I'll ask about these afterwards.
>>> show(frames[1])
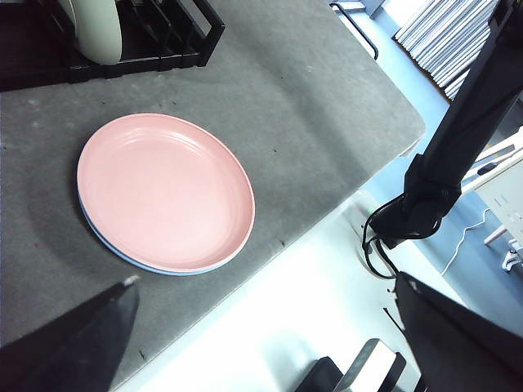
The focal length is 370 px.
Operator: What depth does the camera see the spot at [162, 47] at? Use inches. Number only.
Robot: 20.5
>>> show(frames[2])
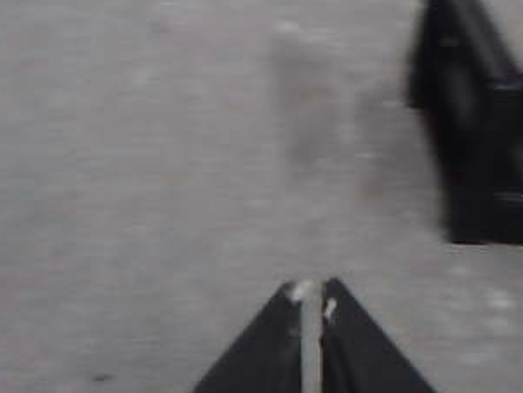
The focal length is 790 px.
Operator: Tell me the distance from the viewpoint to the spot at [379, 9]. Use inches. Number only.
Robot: 20.2
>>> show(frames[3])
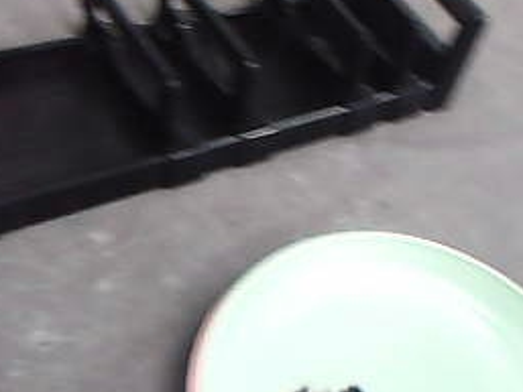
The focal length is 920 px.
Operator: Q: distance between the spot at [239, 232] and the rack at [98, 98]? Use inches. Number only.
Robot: 4.7
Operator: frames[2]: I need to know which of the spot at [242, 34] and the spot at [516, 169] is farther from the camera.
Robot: spot at [242, 34]
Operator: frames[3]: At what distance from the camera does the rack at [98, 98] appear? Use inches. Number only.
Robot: 21.9
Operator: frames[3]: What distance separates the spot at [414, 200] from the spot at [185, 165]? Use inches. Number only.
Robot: 5.8
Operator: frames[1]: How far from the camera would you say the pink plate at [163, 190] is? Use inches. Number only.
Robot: 17.4
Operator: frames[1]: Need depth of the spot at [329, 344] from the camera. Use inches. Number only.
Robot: 18.2
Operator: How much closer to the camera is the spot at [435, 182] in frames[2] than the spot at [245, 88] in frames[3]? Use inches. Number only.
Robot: 6.6
